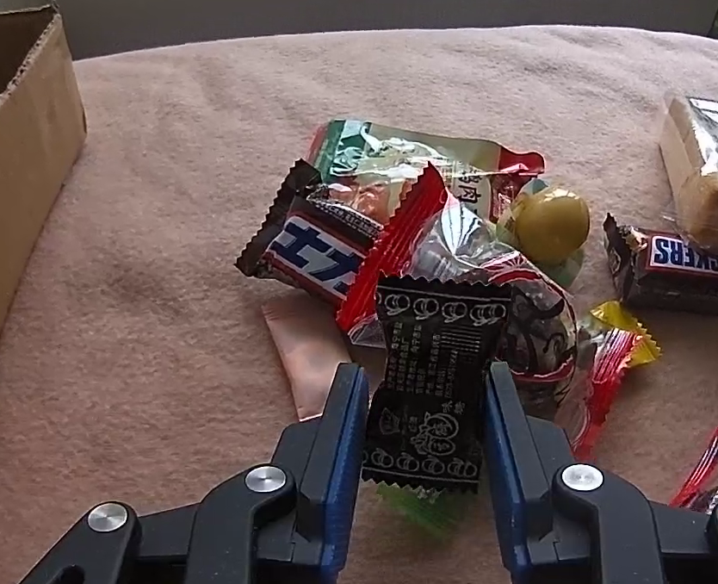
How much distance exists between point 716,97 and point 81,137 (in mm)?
383

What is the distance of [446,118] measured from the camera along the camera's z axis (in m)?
0.240

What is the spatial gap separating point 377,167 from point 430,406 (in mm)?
113

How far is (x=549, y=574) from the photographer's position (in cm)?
6.8

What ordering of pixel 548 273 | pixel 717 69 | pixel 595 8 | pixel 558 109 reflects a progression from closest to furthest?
1. pixel 548 273
2. pixel 558 109
3. pixel 717 69
4. pixel 595 8

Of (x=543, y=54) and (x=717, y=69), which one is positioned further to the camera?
(x=717, y=69)

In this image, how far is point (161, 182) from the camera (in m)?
0.204

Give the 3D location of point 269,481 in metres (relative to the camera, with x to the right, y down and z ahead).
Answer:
(-0.015, 0.032, 0.084)

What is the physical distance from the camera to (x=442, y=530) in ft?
0.431

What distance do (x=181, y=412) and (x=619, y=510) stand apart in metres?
0.122

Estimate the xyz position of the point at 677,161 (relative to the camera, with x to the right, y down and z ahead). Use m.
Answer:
(0.140, -0.056, 0.198)

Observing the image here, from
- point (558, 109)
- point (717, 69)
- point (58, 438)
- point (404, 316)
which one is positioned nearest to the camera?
point (404, 316)

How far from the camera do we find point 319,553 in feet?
0.242

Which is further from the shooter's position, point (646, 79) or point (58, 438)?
point (646, 79)

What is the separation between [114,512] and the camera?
0.076m

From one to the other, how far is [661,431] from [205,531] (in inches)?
5.60

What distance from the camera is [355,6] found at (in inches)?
25.76

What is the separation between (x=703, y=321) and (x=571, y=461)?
13.4 cm

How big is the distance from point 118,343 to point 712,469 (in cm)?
19.3

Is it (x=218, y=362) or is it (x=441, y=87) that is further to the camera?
(x=441, y=87)

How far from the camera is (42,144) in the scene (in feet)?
0.555

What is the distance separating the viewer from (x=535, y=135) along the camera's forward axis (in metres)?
0.237

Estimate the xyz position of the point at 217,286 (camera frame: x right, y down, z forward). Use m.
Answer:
(-0.048, -0.001, 0.177)
